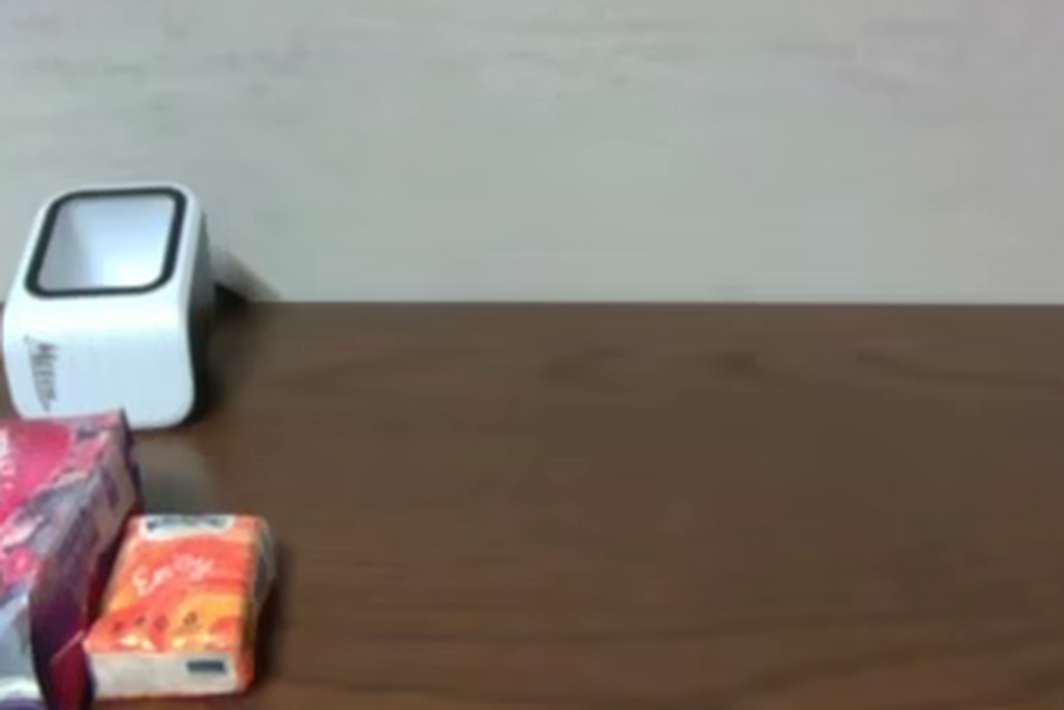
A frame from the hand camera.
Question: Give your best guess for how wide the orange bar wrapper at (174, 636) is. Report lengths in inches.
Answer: around 2.0 inches

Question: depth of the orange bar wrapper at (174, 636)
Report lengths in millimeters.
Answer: around 323 millimeters

